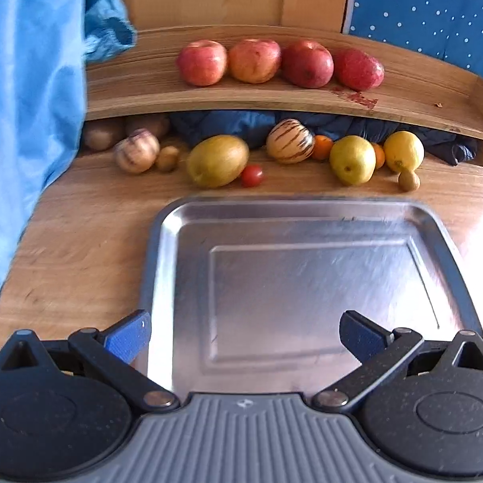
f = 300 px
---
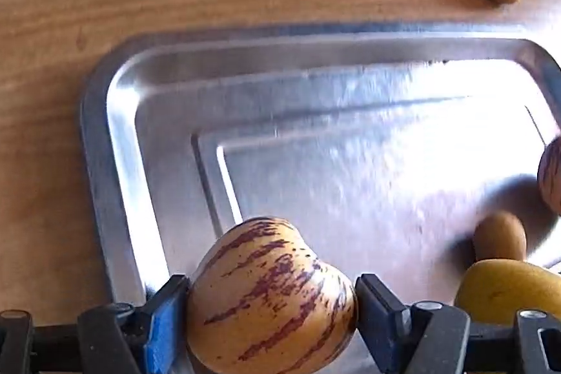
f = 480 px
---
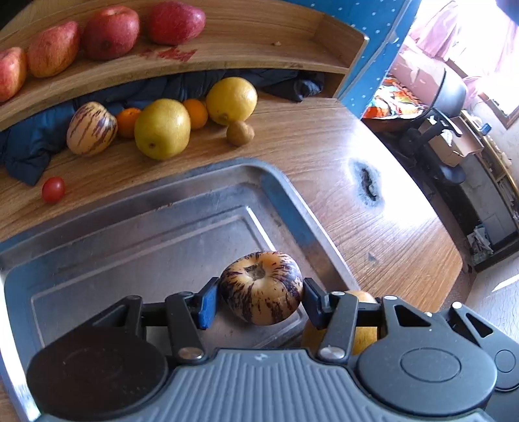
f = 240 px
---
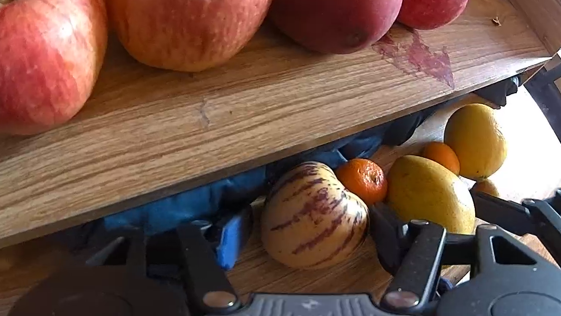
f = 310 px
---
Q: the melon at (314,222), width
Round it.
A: A grasp on the melon at (314,222) requires a jaw opening of about 5 cm.
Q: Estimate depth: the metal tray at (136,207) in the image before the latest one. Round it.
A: From where the picture was taken, the metal tray at (136,207) in the image before the latest one is about 17 cm away.
